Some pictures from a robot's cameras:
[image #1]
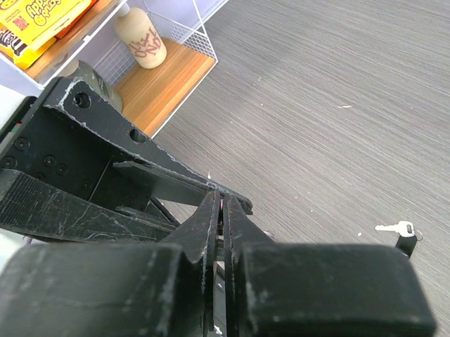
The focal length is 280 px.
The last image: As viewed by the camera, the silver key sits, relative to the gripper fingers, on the right.
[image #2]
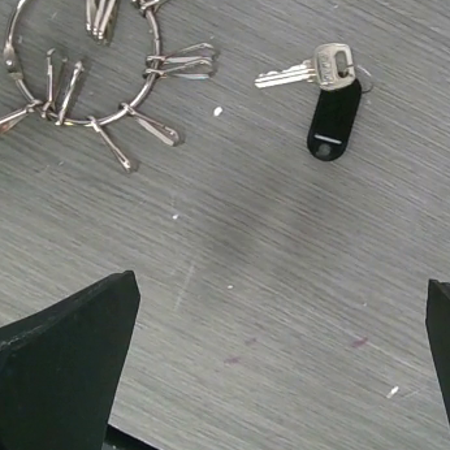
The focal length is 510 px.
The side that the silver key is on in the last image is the right.
